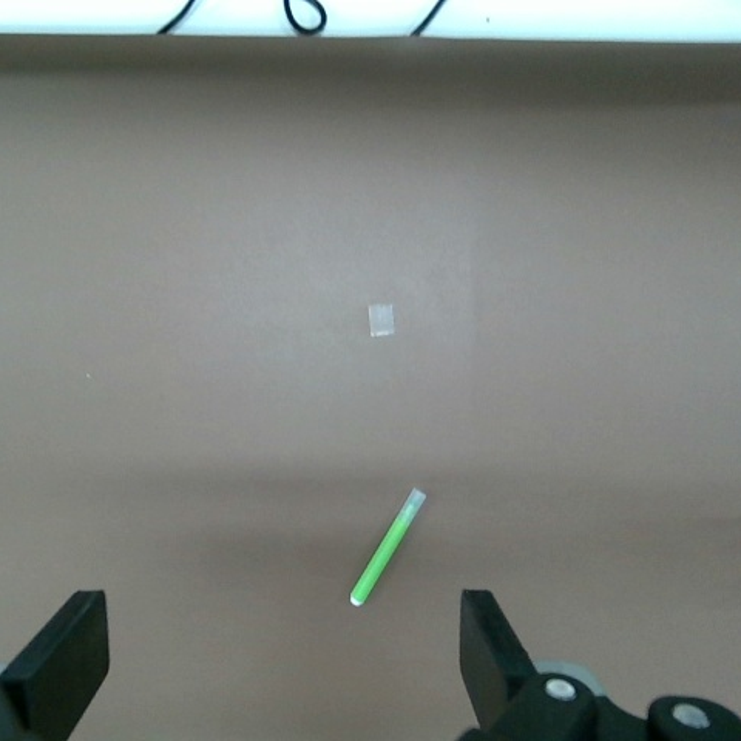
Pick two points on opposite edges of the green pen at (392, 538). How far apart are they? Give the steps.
True span ≈ 13.2 cm
Edges: (353, 604), (420, 492)
Span in pixels = sqrt((420 - 353)^2 + (604 - 492)^2) = 131 px
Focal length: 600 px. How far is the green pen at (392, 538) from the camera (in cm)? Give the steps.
Distance = focal length * true span / span in pixels = 600 * 13.2 / 131 = 60.5 cm
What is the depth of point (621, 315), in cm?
59.0
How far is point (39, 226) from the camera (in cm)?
60.1
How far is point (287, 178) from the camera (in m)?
0.59
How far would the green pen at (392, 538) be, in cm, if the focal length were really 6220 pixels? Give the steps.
Distance = focal length * true span / span in pixels = 6220 * 13.2 / 131 = 626.7 cm
